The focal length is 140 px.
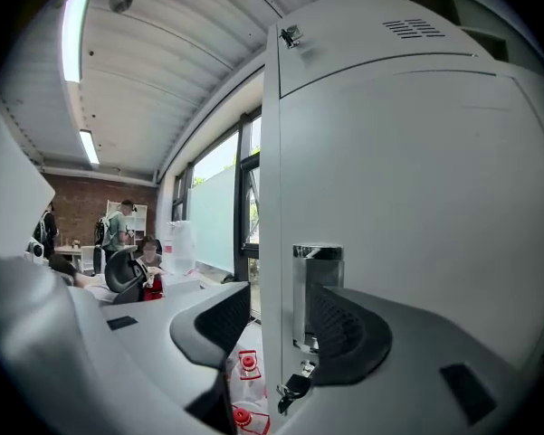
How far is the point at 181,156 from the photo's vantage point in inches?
86.02

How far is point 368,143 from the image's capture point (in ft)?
0.265

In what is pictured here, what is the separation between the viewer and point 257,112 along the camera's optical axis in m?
1.330

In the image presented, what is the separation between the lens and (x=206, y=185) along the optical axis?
76.24 inches

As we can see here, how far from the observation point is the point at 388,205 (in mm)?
73

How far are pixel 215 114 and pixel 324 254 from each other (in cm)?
190.2

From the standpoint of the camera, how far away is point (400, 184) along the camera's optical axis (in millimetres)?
68

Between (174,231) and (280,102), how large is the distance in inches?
47.46

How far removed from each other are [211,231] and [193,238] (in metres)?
0.654

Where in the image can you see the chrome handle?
(300, 296)

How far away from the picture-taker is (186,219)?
232.1 cm

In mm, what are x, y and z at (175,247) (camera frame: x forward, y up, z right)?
(954, -237, -770)

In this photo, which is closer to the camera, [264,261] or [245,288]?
[245,288]

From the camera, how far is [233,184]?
1.487 meters

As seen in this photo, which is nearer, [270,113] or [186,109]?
[270,113]

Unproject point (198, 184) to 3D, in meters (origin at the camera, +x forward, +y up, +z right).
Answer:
(2.185, 0.576, -1.272)

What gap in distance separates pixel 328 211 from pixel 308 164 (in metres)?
0.045

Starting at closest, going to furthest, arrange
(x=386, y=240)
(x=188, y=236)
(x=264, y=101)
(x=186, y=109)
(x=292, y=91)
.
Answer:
(x=386, y=240), (x=292, y=91), (x=264, y=101), (x=188, y=236), (x=186, y=109)

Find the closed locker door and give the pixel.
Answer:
(422, 193)
